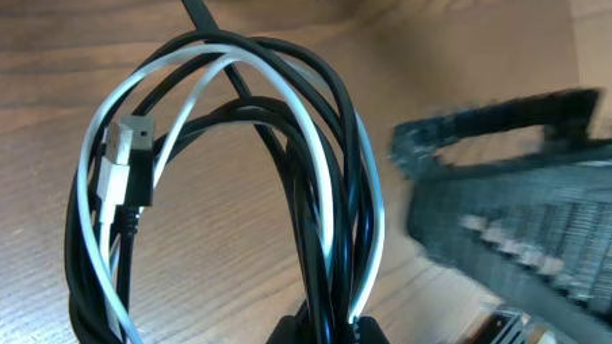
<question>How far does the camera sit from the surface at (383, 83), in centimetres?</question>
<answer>43 cm from the camera.</answer>
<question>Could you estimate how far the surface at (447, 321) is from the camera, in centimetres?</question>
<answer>Maybe 50 cm.</answer>
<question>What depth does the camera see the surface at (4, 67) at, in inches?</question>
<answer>Roughly 10 in.</answer>
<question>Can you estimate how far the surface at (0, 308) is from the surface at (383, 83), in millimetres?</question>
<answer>Best guess: 342 mm.</answer>
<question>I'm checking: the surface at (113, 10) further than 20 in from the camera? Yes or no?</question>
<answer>no</answer>
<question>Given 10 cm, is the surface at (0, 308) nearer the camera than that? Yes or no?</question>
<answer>no</answer>
